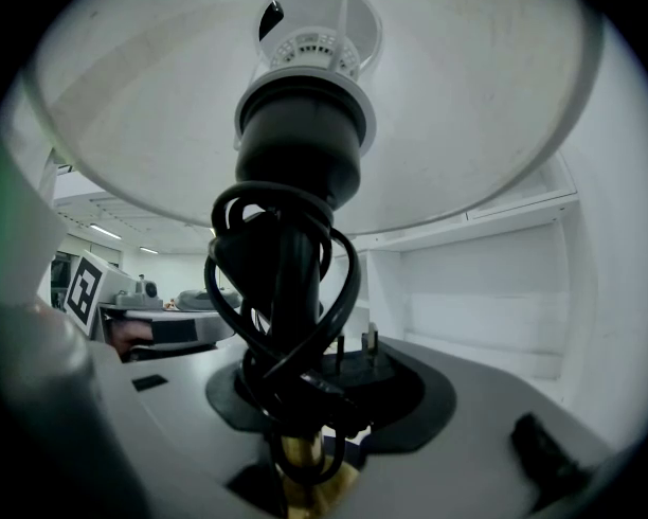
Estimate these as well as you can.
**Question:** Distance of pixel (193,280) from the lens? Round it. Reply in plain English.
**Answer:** The depth is 427 centimeters.

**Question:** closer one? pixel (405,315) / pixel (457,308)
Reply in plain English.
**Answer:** Closer: pixel (457,308)

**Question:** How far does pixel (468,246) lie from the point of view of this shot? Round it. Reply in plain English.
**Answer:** Pixel (468,246) sits about 51 centimeters away.

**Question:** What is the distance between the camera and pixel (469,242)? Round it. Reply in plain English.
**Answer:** It's about 50 centimeters away.

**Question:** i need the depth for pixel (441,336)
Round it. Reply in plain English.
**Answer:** 59 centimeters, roughly.

